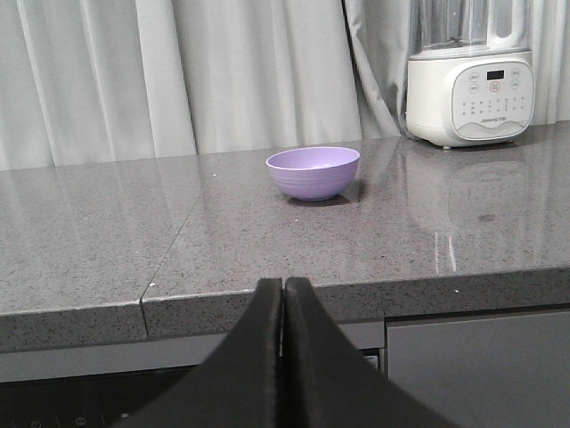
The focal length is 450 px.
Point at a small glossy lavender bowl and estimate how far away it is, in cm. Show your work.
Position in the image: (312, 174)
Endpoints: (272, 176), (355, 171)
Size in the image = √((355 − 272)² + (176 − 171)²) = 83 px
True size ≈ 11.4 cm
Distance = focal length × true size / size in the image = 450 × 11.4 / 83 = 61.8 cm
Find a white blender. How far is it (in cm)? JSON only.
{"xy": [469, 71], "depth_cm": 77.7}
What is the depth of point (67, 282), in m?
0.463
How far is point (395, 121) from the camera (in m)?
1.030
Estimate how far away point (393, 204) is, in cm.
59.9
